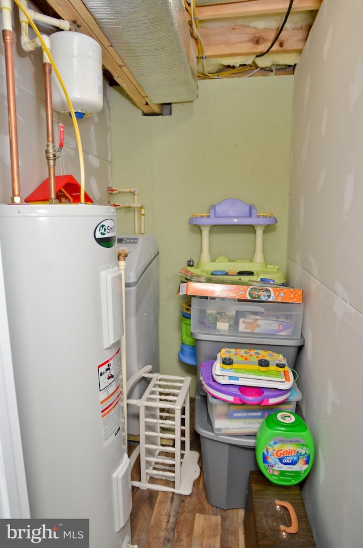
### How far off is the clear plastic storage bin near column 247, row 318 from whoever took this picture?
1.569 metres

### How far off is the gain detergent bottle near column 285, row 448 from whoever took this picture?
1.239 metres

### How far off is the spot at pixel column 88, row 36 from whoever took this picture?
1.286 metres

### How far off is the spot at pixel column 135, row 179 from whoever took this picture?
2.095 metres

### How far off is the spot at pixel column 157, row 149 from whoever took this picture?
2.052 metres

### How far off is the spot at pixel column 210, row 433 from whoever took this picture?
1.424 metres

